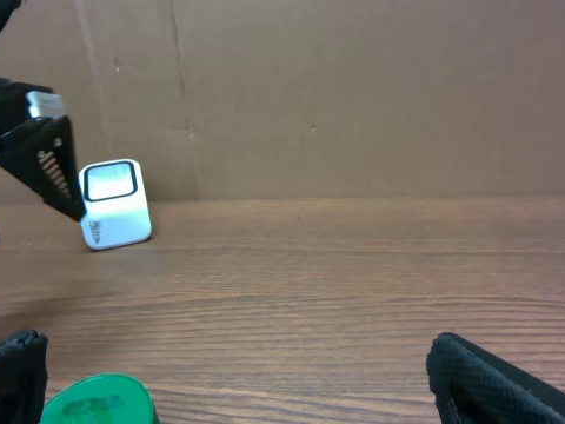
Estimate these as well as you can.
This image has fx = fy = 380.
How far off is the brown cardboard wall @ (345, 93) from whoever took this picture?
roughly 56.7 cm
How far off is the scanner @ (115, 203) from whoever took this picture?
roughly 49.5 cm
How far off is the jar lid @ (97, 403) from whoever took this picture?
roughly 19.7 cm
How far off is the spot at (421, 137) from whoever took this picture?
roughly 58.9 cm
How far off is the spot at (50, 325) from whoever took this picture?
roughly 37.1 cm
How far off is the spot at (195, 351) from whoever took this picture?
roughly 33.9 cm
